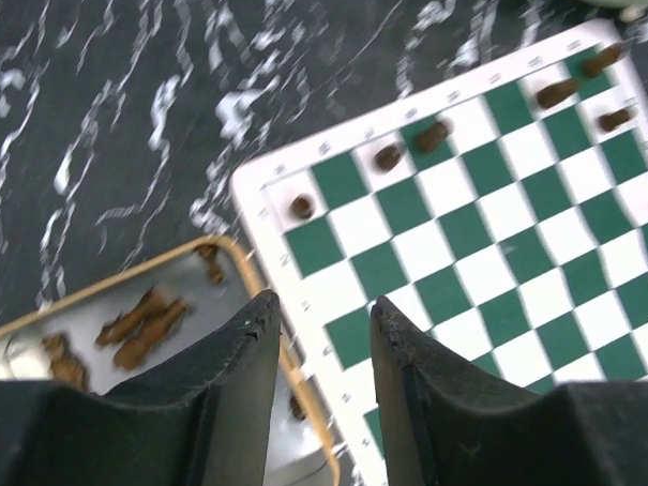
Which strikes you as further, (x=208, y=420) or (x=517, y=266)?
(x=517, y=266)

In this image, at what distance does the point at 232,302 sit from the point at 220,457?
0.27 metres

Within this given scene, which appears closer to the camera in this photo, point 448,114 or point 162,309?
point 162,309

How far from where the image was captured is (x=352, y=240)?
0.35 m

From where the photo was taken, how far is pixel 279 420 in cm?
33.2

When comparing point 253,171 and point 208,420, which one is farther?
point 253,171

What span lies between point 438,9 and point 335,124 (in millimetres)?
125

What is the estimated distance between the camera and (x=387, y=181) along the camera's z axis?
35.1 centimetres

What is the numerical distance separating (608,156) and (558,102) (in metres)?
0.07

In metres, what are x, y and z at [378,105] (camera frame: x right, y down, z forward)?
(0.042, -0.105, 0.354)

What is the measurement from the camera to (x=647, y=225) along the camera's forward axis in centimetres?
36.6

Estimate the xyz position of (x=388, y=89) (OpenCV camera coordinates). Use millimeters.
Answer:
(50, -118, 356)

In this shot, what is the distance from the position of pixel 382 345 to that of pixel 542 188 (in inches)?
11.97

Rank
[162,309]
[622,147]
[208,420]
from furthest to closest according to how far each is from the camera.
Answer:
[622,147] > [162,309] > [208,420]

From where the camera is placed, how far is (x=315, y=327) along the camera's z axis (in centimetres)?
34.0

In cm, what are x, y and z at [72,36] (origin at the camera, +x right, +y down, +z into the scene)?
(-18.3, -15.0, 33.8)

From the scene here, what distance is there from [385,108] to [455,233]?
0.11m

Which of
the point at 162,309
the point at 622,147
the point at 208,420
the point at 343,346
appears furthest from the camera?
the point at 622,147

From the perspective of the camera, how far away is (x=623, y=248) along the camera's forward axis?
0.36 m

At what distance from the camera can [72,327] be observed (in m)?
0.32

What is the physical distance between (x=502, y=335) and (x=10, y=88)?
40.6cm

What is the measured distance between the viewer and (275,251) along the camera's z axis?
34.1 cm

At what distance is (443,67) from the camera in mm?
360
